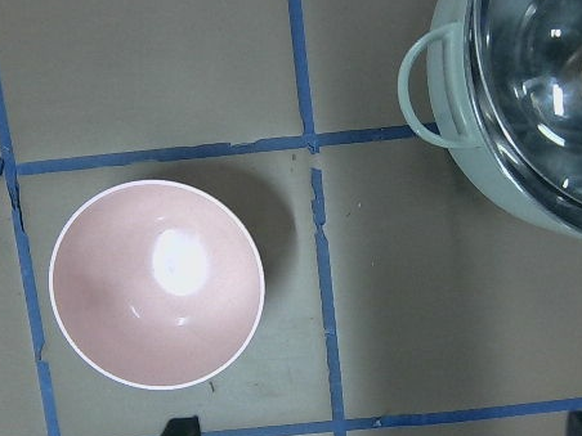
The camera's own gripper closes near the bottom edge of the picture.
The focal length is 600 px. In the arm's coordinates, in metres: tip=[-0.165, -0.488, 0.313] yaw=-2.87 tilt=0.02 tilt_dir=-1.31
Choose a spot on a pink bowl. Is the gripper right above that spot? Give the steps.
Pink bowl: pixel (156, 272)
Spot straight below the gripper: (351, 253)
Gap right in the image: about -0.153 m
Gap up in the image: about -0.010 m
Image right, in the arm's axes = (cos(yaw), sin(yaw)) = (cos(-2.87), sin(-2.87)) = (-0.963, -0.268)
Image up, in the arm's axes = (-sin(yaw), cos(yaw)) = (0.268, -0.963)
Move = gap right * image right + gap up * image up = -0.153 * (-0.963, -0.268) + (-0.010) * (0.268, -0.963) = (0.145, 0.051) m
New position = tip + move = (-0.165, -0.488) + (0.145, 0.051) = (-0.020, -0.437) m
Length of the move = sqrt(0.145^2 + 0.051^2) = 0.154 m
Lined up (within 0.02 m)? 0.154 >= 0.02, so no
